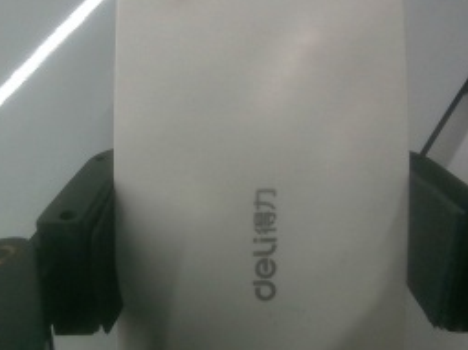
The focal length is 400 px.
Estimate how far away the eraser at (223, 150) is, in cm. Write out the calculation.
Actual span ~ 6.1 cm
Edge pixels: (114, 150), (406, 150)
Apparent span = 406 - 114 = 292 px
Depth = focal length * actual span / apparent span = 400 * 6.1 / 292 = 8.4 cm
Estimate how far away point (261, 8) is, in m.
0.082
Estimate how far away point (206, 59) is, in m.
0.082
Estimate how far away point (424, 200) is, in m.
0.077
